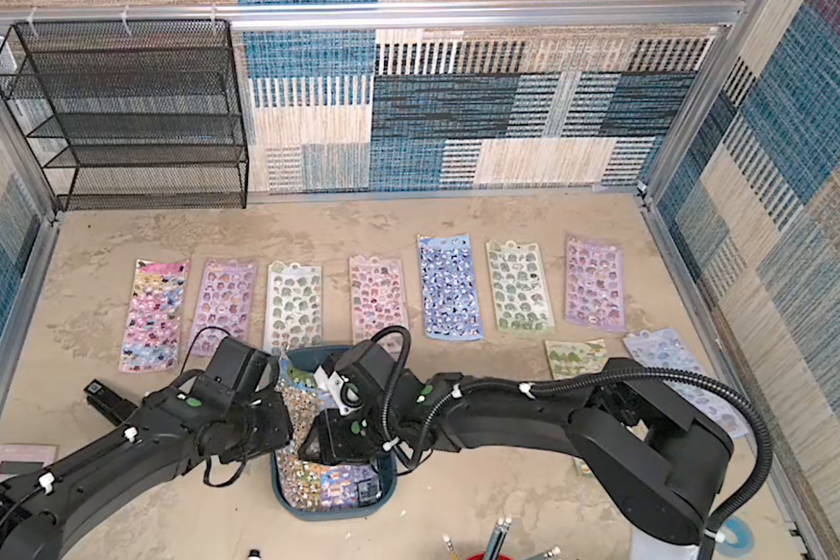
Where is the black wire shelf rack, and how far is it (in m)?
(111, 114), 1.121 m
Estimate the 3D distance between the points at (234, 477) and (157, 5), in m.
0.690
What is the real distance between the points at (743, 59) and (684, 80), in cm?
9.6
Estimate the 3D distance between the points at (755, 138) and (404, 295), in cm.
59.3
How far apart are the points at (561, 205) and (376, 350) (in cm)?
65.6
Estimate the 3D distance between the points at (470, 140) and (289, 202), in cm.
36.7
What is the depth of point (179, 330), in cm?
103.2
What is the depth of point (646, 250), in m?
1.149
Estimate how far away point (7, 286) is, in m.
1.128
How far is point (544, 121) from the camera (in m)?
1.158
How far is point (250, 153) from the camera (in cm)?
117.1
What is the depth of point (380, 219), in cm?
119.6
